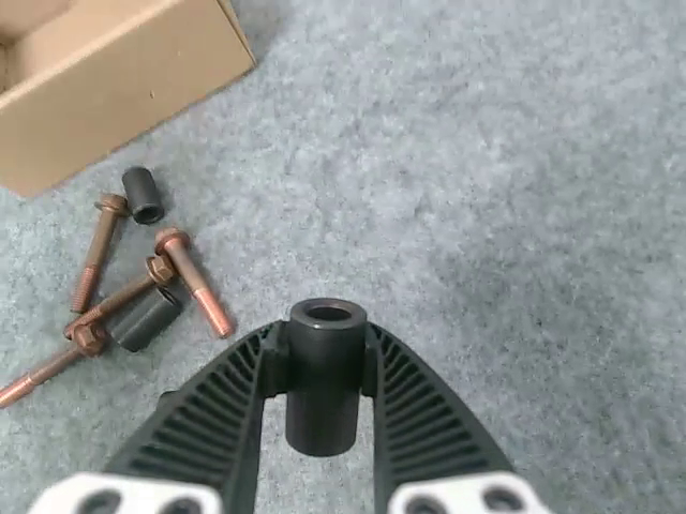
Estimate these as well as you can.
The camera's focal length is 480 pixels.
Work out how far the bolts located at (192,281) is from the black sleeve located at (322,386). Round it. About 6in.
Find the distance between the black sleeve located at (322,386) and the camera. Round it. About 5in.
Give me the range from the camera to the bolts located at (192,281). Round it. About 10in.
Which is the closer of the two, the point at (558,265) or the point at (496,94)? The point at (558,265).
